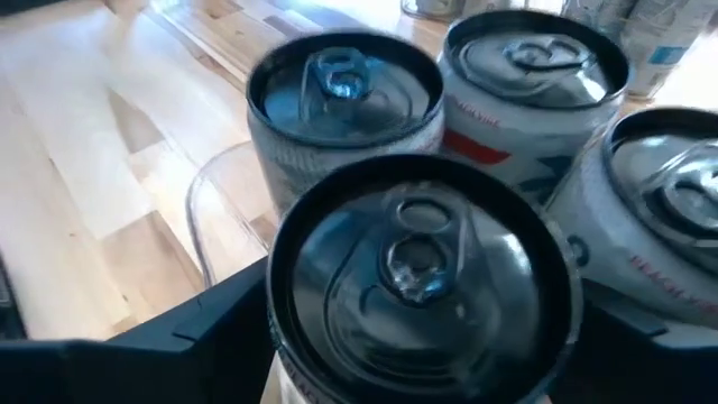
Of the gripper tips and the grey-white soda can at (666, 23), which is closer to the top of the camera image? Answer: the grey-white soda can at (666, 23)
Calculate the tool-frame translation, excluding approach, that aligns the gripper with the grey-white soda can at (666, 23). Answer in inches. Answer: 9.4 to the right and 3.5 up
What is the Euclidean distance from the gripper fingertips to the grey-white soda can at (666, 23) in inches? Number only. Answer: 13.7
